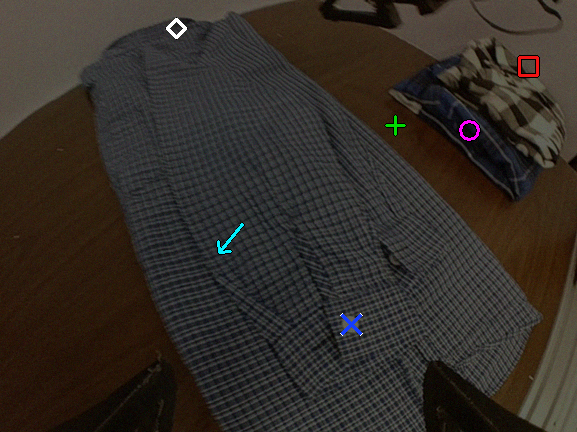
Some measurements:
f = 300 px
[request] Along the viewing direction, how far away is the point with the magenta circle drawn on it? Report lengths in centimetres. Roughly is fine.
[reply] 33 centimeters
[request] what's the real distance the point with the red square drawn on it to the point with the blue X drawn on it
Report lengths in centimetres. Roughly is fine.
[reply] 58 centimeters
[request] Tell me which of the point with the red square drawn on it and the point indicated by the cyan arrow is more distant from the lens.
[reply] The point with the red square drawn on it
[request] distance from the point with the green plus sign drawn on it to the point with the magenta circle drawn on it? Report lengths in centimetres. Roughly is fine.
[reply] 10 centimeters
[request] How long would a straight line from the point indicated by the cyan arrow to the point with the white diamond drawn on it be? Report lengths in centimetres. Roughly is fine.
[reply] 41 centimeters
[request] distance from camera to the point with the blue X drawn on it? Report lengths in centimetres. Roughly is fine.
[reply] 21 centimeters
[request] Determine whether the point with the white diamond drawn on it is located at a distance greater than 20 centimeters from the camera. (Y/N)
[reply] Y
